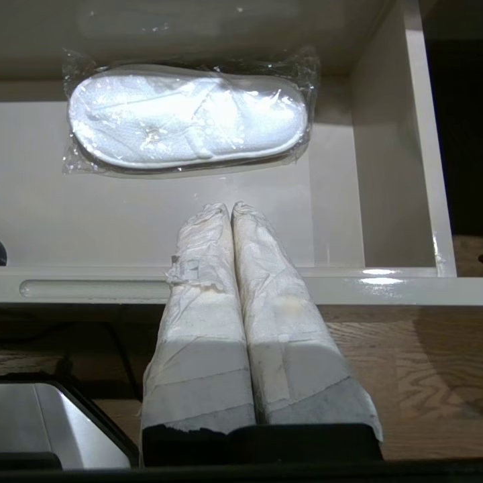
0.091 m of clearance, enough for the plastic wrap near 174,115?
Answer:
no
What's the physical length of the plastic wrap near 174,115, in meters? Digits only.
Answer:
0.284
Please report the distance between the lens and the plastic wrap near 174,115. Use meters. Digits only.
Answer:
0.498
